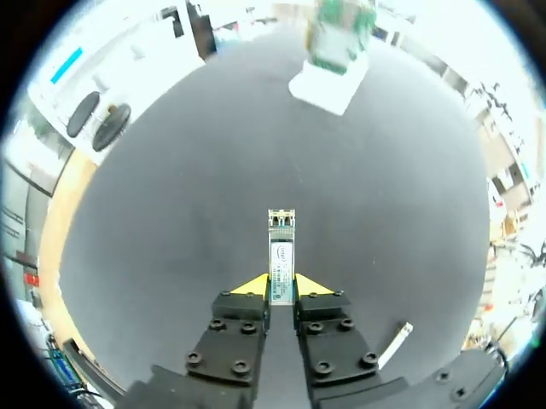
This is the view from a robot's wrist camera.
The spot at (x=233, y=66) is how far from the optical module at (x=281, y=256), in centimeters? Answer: I'd say 33 centimeters.
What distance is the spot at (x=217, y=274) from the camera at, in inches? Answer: The camera is 6 inches from the spot at (x=217, y=274).
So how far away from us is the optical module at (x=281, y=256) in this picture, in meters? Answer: 0.10 meters or so.
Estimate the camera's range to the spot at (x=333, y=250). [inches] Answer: The camera is 6 inches from the spot at (x=333, y=250).
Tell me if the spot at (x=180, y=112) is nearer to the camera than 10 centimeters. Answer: No
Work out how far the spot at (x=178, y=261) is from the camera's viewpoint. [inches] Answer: 6 inches.
